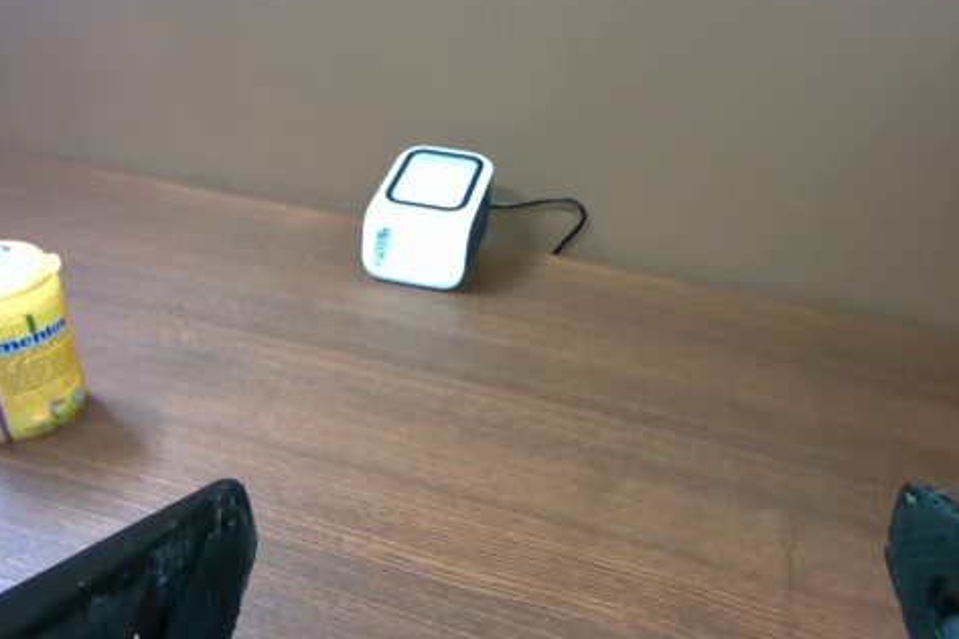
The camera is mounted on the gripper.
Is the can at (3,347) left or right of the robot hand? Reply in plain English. Left.
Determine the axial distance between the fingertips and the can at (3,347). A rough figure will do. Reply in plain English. Still 20 centimeters.
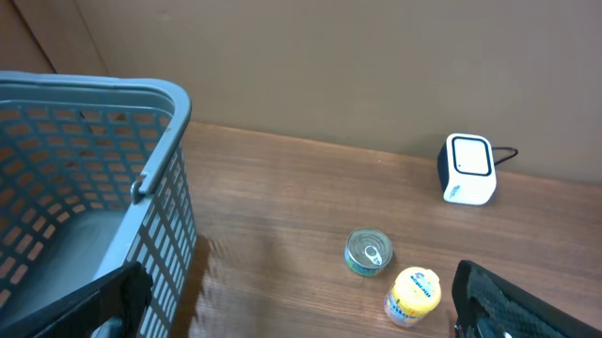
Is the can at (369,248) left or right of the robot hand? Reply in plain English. Right.
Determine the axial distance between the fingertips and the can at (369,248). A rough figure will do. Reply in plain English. Still 32 centimeters.
